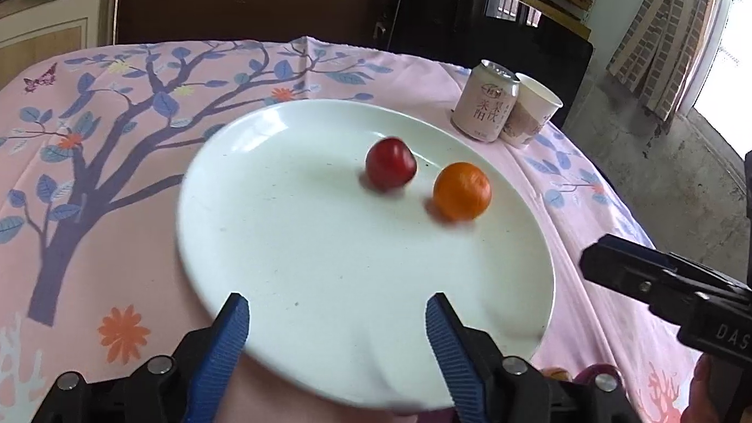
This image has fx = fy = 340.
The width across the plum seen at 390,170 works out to 3.9 centimetres.
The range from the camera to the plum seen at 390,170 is 23.8 centimetres.
